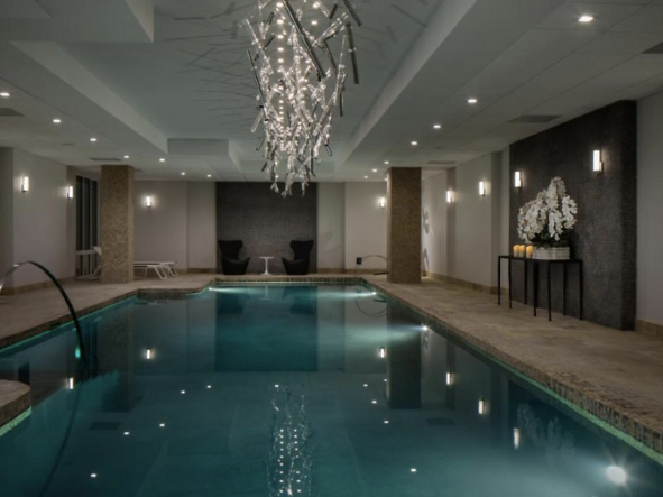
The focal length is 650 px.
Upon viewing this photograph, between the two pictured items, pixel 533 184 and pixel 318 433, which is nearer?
pixel 318 433

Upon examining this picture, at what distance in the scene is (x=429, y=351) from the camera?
781 cm

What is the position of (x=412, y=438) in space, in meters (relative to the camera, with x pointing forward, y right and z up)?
(4.58, 0.57, -1.33)

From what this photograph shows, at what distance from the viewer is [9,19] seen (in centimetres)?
529

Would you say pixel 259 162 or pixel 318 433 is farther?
pixel 259 162

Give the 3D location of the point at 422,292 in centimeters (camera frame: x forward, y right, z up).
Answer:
(1419, 200, -96)

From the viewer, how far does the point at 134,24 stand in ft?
17.5

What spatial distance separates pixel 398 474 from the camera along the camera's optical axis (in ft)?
12.8

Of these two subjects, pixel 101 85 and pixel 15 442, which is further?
pixel 101 85

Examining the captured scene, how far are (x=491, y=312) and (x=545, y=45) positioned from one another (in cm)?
542

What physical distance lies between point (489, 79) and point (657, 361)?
3395 mm

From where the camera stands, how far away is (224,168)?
17.3 metres

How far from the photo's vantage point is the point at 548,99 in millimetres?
8165

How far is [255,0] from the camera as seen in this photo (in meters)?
5.96

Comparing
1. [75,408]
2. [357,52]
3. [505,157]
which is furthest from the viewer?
[505,157]

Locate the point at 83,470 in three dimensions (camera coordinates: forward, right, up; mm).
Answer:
(3997, -1491, -1336)

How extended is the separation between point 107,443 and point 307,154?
430 centimetres

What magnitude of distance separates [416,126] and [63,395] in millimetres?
6538

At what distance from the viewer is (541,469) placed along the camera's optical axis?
397 cm

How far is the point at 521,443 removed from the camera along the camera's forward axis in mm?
4464

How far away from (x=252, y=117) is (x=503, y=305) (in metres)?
5.67

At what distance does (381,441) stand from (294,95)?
12.4ft

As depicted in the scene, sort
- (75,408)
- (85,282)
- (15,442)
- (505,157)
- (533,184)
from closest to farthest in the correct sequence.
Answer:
(15,442), (75,408), (533,184), (505,157), (85,282)
